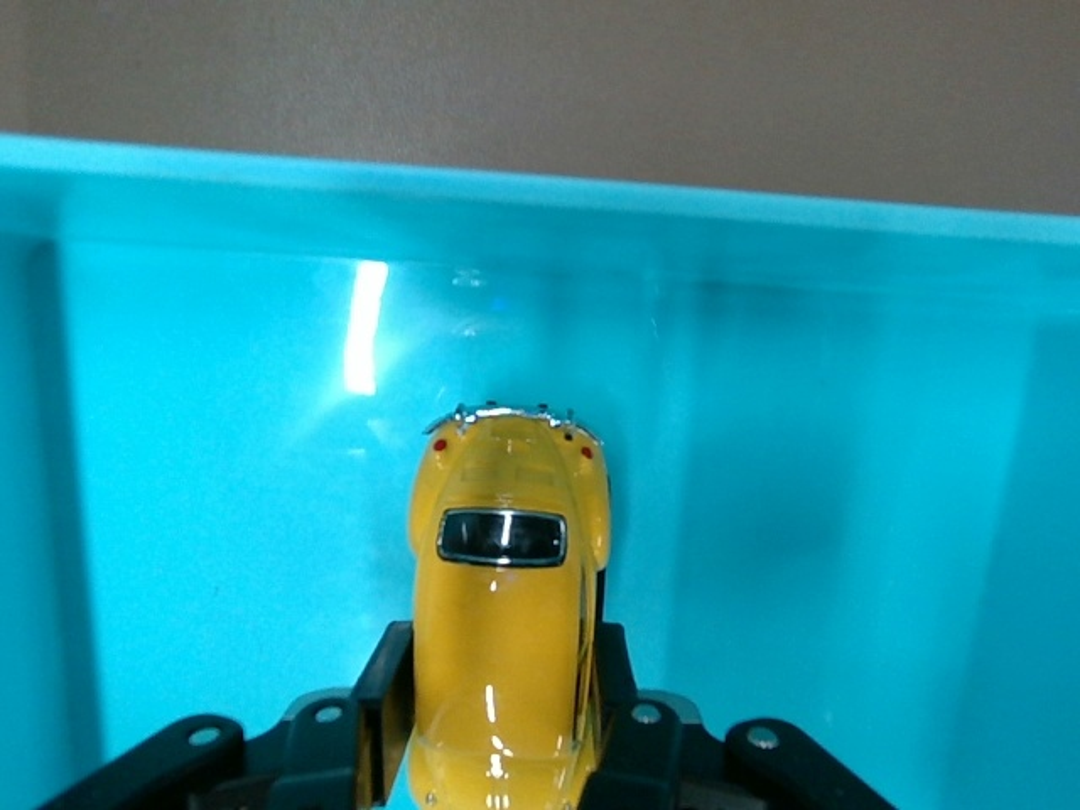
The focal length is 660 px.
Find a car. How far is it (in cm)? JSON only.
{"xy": [512, 507], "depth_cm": 14.0}
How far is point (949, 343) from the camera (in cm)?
19.1
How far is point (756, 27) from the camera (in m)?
0.178
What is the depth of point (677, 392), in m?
0.191
